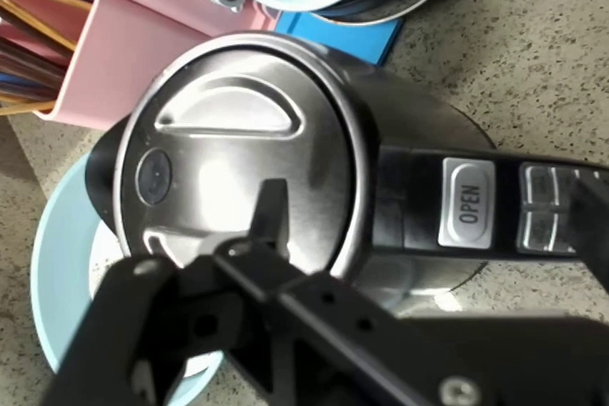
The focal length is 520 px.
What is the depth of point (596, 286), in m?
0.354
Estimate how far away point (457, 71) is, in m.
0.410
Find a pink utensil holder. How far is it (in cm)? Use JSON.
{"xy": [116, 56], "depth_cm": 37.0}
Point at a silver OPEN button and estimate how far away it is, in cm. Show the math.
Location: (469, 203)
Edges: (464, 248), (471, 158)
Apparent span = √((471 - 464)² + (248 - 158)²) = 90 px
Actual span ≈ 2.9 cm
Depth = focal length · actual span / apparent span = 520 · 2.9 / 90 = 16.8 cm
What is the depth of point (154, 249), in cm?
20.0
